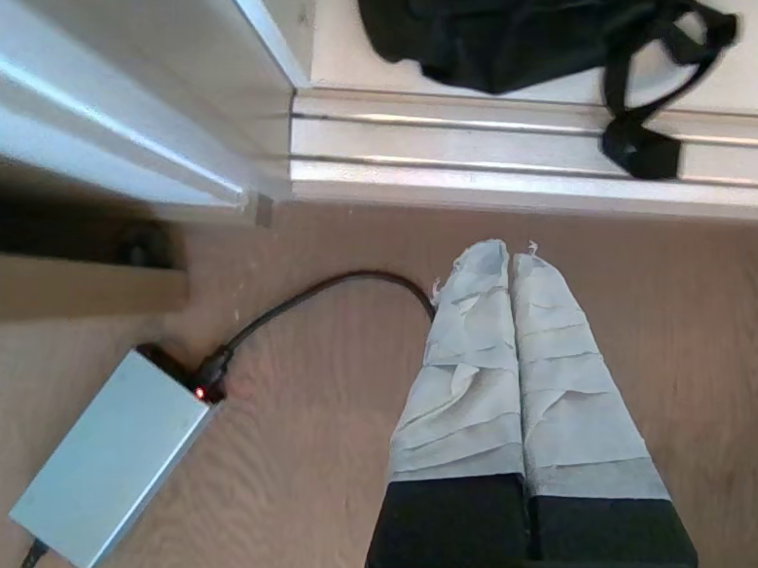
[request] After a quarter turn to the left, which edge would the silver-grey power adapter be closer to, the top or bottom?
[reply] bottom
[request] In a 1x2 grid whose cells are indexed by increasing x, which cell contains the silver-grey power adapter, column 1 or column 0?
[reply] column 0
